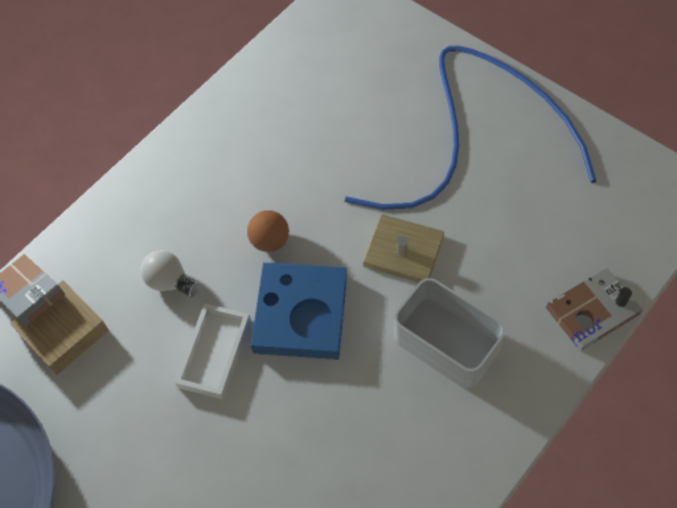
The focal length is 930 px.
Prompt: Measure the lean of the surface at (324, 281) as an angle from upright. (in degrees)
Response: 90

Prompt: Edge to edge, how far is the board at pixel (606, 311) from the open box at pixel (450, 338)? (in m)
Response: 0.06

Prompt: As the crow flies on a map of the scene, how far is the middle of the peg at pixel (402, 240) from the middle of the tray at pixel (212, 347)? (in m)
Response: 0.20

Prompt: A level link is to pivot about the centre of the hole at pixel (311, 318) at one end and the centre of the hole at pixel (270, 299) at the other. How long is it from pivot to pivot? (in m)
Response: 0.04

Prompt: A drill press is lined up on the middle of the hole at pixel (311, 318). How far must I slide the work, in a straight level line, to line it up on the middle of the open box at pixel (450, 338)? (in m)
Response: 0.12

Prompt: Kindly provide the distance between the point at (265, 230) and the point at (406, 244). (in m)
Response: 0.13

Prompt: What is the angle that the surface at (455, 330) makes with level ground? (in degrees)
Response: 0

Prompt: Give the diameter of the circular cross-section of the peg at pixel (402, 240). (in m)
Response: 0.01

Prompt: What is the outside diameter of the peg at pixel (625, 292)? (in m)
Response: 0.01

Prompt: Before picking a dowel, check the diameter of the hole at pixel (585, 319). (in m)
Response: 0.02

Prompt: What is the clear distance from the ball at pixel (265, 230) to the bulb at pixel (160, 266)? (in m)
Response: 0.06

